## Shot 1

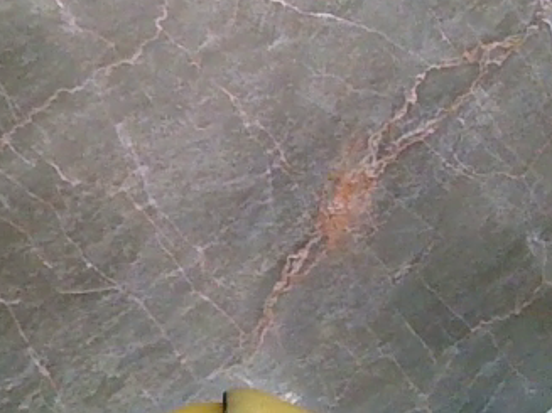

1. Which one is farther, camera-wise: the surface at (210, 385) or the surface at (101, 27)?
surface at (210, 385)
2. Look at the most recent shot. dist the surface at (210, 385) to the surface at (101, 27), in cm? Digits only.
6.7
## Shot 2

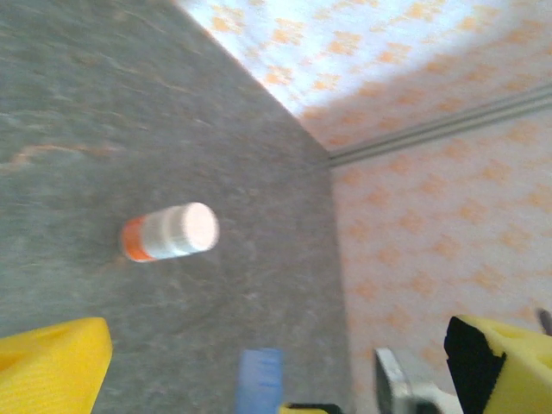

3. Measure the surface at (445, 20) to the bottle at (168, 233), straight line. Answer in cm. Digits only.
51.3
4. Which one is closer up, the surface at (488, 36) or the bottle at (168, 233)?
bottle at (168, 233)
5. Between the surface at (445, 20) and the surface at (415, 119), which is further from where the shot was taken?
surface at (415, 119)
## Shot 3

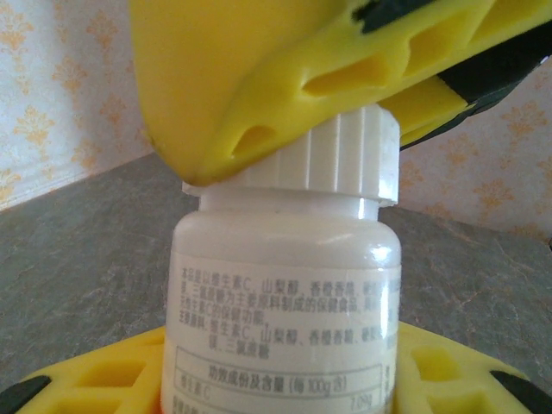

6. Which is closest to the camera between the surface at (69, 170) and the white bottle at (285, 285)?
white bottle at (285, 285)
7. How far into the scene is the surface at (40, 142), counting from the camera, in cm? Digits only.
48.7
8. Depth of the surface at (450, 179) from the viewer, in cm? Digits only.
57.1
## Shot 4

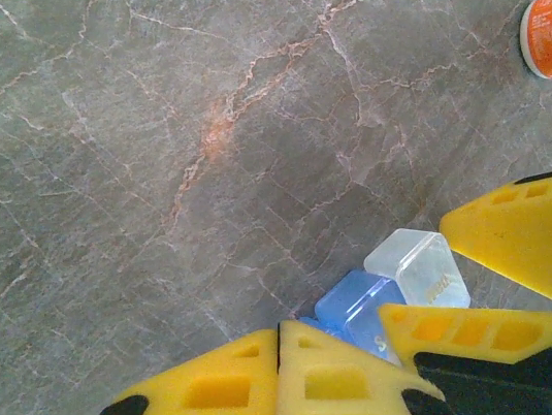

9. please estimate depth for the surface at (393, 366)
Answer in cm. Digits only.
7.0
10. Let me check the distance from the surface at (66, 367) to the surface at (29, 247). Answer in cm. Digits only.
3.7
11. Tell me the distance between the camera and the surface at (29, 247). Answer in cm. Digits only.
11.3
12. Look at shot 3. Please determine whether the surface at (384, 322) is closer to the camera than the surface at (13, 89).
yes
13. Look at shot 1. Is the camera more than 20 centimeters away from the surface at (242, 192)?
no
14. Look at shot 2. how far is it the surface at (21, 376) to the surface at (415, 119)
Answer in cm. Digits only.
82.2
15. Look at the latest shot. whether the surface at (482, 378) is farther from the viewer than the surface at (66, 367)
no
